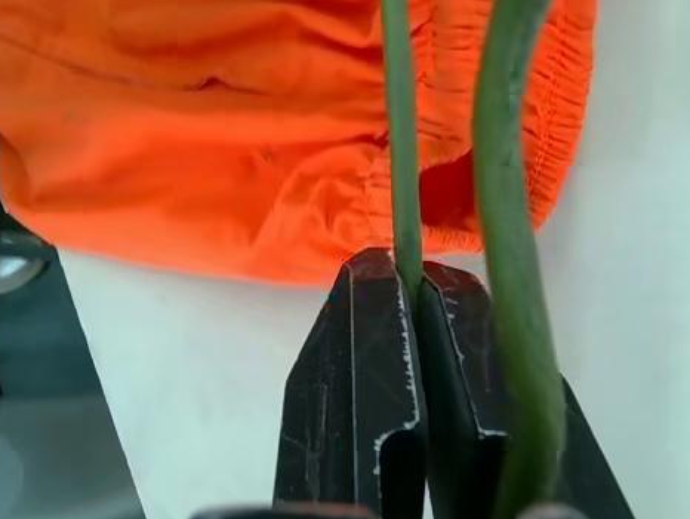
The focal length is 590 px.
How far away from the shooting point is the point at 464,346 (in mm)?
65

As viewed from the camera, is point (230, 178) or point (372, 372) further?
point (230, 178)

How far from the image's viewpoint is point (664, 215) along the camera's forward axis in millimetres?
190

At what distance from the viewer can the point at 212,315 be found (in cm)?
20.8

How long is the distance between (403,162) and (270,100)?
0.373 feet

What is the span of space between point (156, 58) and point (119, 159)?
0.121ft

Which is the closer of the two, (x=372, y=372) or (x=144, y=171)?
(x=372, y=372)

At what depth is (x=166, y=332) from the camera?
21.1 centimetres

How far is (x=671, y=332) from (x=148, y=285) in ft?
0.584

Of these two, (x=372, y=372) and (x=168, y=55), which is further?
(x=168, y=55)

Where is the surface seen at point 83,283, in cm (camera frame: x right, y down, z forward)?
(-9.6, 0.9, 21.7)

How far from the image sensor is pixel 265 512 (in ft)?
0.168

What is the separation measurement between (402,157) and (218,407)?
145 millimetres

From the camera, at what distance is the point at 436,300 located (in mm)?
73

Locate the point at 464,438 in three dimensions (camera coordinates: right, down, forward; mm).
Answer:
(12, 18, 59)

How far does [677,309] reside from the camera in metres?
0.187

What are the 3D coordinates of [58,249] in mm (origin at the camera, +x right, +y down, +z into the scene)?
(-105, -4, 217)

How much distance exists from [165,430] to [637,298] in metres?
0.165

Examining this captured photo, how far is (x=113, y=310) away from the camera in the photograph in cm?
21.5

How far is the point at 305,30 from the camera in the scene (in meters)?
0.187

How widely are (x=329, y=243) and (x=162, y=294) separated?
0.240 ft
